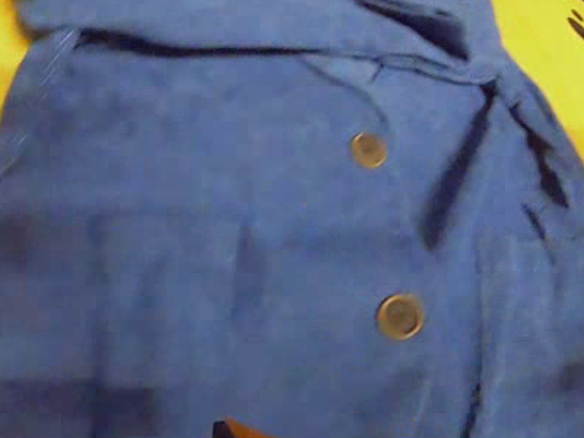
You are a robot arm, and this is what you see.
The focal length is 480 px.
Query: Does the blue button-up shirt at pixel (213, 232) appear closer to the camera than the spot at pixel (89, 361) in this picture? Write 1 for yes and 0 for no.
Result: 0
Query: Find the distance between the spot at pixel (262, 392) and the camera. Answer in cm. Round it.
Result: 23 centimeters.
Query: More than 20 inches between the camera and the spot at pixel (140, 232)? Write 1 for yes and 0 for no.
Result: 0
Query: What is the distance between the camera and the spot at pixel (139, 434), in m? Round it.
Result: 0.20 meters.
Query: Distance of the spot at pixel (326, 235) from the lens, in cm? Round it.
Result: 27 centimeters.
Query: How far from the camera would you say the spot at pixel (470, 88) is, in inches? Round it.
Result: 15 inches.
